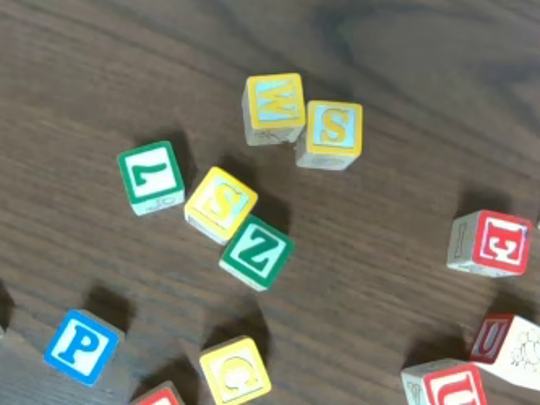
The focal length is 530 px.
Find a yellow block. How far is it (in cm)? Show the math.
Location: (232, 363)
Edge pixels: (223, 343), (246, 400)
Size in the image = √((246 - 223)² + (400 - 343)²) = 61 px
Real size ≈ 3.1 cm
Depth = focal length × real size / size in the image = 530 × 3.1 / 61 = 26.9 cm
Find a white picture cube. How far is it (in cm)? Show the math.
Location: (516, 350)
Edge pixels: (503, 378), (531, 323)
Size in the image = √((531 - 503)² + (378 - 323)²) = 62 px
Real size ≈ 3.3 cm
Depth = focal length × real size / size in the image = 530 × 3.3 / 62 = 28.2 cm
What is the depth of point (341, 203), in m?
0.315
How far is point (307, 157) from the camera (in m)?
0.300
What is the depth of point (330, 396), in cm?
30.2
